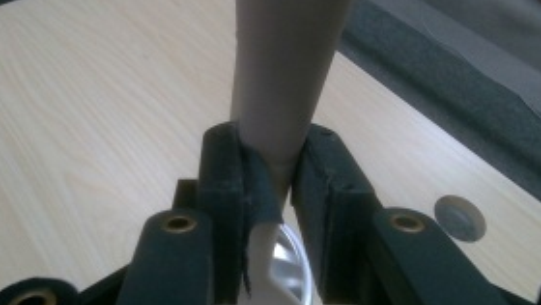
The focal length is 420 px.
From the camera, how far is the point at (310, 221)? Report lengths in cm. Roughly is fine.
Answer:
9 cm
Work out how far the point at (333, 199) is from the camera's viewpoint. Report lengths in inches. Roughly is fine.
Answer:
3 in
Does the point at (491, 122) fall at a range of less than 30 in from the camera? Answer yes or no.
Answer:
No
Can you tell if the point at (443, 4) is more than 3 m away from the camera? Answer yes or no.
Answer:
No
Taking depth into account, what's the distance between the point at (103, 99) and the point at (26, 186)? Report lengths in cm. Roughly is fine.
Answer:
12 cm
